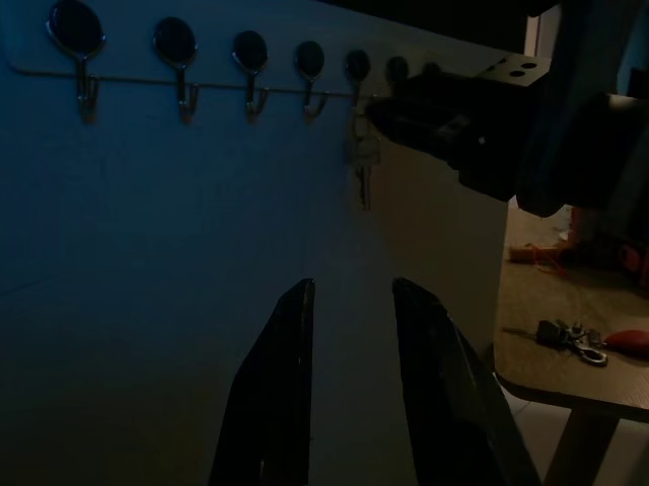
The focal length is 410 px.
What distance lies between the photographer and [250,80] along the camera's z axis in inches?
9.42

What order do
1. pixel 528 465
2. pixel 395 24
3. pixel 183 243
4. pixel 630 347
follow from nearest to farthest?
pixel 528 465, pixel 183 243, pixel 395 24, pixel 630 347

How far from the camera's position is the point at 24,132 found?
0.175 meters

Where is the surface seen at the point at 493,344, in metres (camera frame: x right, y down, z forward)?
(0.217, 0.128, 0.525)

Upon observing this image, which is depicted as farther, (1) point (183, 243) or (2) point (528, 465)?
(1) point (183, 243)

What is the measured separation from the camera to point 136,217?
0.214 m

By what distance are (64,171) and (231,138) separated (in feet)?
0.292

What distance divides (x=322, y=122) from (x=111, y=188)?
144 mm

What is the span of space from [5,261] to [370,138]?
0.236m

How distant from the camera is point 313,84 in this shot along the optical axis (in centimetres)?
27.1

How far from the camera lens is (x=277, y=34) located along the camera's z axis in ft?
0.810

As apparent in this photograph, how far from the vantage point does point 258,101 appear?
0.805 ft

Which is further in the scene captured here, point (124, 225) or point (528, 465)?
point (124, 225)

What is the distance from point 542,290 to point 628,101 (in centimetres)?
62.9

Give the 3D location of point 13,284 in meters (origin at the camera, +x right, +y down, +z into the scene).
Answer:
(-0.143, 0.018, 0.185)

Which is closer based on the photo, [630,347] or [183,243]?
[183,243]

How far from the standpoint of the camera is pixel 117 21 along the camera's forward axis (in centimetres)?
18.8

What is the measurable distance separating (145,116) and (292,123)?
93 millimetres

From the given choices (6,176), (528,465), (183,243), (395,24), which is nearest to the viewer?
(528,465)

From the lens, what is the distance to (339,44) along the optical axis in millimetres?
281

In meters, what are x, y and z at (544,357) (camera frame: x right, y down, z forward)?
(0.270, 0.139, 0.500)

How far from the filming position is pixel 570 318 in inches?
23.36

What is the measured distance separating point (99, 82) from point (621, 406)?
54.9 cm
